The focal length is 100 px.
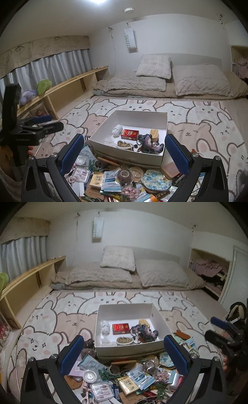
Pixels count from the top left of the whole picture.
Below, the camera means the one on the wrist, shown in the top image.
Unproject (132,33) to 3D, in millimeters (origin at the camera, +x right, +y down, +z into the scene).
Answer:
(88, -912, 938)

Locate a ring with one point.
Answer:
[128,148]

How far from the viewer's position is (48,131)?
0.12 m

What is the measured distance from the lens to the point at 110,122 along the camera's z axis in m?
0.54

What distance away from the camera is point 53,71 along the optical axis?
0.88 metres

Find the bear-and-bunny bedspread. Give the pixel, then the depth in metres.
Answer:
(201, 124), 0.444 metres

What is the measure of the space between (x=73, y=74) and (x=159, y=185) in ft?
4.81

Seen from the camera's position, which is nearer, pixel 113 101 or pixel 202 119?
pixel 202 119

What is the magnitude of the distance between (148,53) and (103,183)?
4.391ft

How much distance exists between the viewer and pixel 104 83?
3.726 feet

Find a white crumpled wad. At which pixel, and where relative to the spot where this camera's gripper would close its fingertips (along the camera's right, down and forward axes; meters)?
(117, 131), offset (-0.042, 0.099, 0.397)

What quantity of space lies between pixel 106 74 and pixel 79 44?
685 mm

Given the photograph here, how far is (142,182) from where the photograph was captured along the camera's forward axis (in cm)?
24.9

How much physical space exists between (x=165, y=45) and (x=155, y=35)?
0.17 metres

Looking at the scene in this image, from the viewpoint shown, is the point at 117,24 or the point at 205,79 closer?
the point at 205,79

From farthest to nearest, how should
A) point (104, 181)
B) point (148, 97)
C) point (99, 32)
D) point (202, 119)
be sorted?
point (99, 32) → point (148, 97) → point (202, 119) → point (104, 181)

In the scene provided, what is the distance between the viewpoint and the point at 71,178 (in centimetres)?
29.5

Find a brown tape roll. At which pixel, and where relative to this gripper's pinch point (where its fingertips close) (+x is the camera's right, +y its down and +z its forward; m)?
(124,174), offset (-0.004, 0.194, 0.137)

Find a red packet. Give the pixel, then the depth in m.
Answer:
(129, 134), 0.499 m

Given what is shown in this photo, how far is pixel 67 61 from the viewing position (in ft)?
3.37

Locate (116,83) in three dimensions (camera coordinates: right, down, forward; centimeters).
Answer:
(-9.5, -24.8, 101.1)

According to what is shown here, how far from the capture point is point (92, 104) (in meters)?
0.95

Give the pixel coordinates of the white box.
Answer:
[164,132]
